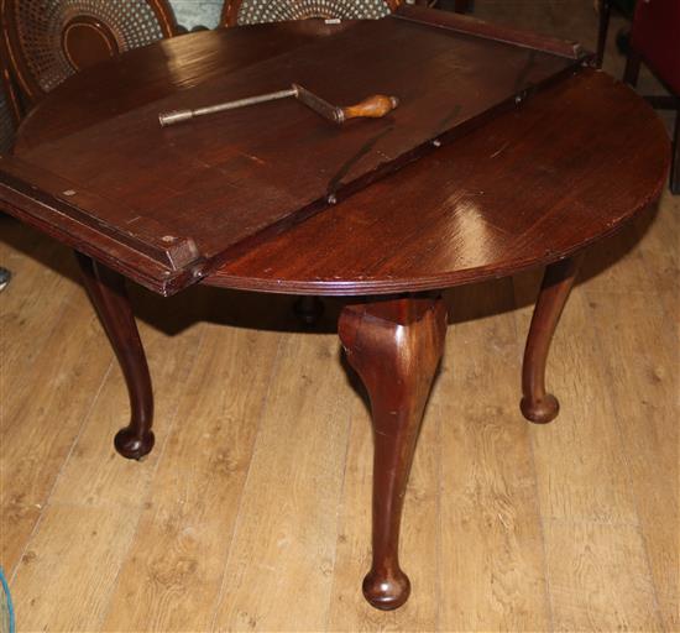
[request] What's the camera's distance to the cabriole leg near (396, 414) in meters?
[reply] 2.45
